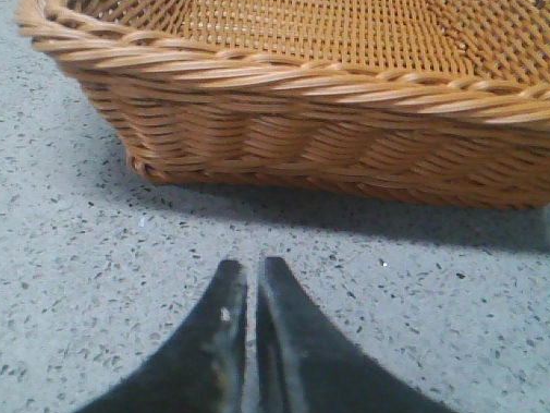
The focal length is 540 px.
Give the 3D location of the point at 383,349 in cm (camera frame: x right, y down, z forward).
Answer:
(3.2, 4.2, 16.3)

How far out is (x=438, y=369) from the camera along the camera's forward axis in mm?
161

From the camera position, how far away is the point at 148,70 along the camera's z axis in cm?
14.5

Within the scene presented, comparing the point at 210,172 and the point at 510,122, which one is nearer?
the point at 510,122

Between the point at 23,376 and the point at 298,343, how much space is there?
0.094 meters

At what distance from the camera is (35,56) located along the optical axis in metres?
0.269

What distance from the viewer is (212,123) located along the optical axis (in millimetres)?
168

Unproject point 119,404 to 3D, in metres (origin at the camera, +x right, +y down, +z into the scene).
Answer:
(-0.017, 0.022, 0.061)

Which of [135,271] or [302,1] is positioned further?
[302,1]

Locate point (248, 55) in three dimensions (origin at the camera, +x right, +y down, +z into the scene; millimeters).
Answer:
(-7, -44, 152)

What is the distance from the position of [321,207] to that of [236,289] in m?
0.115

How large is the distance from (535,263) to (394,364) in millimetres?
78

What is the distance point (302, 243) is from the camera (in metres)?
0.192

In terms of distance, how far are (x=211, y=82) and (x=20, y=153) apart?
0.338ft

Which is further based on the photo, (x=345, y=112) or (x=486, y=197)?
(x=486, y=197)

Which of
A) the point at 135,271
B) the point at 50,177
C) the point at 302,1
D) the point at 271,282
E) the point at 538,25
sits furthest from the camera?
the point at 302,1

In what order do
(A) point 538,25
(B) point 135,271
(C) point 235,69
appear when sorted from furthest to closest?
1. (A) point 538,25
2. (B) point 135,271
3. (C) point 235,69

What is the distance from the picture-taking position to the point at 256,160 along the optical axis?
189 millimetres

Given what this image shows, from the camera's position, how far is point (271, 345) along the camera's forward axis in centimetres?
8.9

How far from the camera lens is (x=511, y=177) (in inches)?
7.52

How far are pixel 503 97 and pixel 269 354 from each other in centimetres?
10.4

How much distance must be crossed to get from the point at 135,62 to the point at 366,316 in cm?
10.3

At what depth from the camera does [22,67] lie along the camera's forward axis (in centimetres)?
25.8
